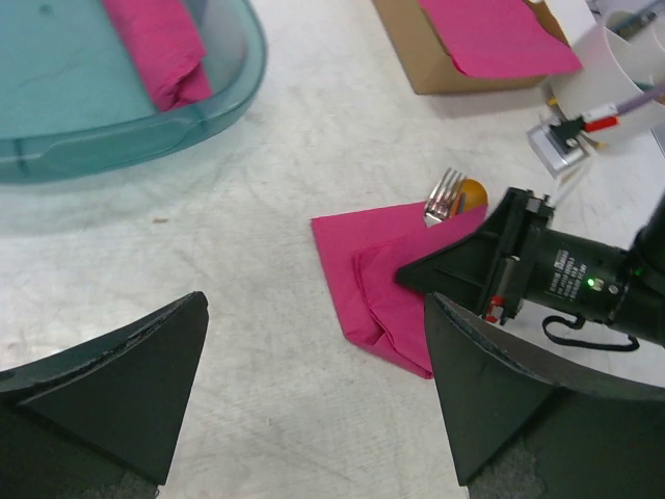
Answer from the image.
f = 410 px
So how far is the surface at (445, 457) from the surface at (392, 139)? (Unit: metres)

0.301 metres

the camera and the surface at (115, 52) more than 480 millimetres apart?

No

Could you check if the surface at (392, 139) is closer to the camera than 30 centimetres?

No

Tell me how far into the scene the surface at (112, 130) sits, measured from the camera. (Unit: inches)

9.2 inches

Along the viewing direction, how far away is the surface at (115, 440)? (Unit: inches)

3.4 inches

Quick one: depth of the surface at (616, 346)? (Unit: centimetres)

42.4 centimetres

